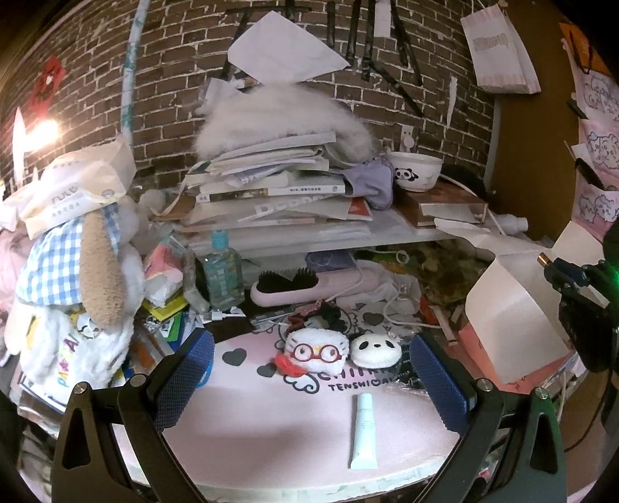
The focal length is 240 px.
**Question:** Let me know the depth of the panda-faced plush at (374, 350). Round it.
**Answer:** It's roughly 24 centimeters from the lens.

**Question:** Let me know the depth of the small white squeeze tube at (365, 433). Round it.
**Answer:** It's roughly 17 centimeters from the lens.

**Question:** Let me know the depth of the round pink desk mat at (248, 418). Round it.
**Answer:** It's roughly 19 centimeters from the lens.

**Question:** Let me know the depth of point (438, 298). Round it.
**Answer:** It's roughly 35 centimeters from the lens.

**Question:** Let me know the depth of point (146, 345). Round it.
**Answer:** It's roughly 23 centimeters from the lens.

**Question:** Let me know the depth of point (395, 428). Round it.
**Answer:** It's roughly 18 centimeters from the lens.

